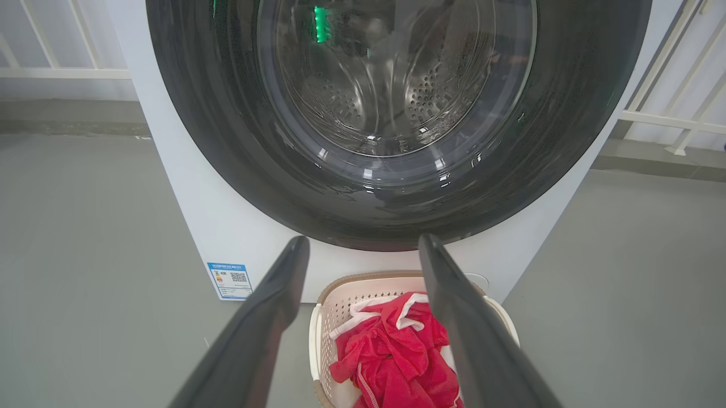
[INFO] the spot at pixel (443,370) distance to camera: 418 mm
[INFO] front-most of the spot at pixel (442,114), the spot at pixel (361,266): the spot at pixel (442,114)
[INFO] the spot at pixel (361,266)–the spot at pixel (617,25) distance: 442 mm
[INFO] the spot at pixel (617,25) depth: 241 mm
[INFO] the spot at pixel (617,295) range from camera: 638 mm
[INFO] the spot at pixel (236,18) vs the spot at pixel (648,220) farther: the spot at pixel (648,220)
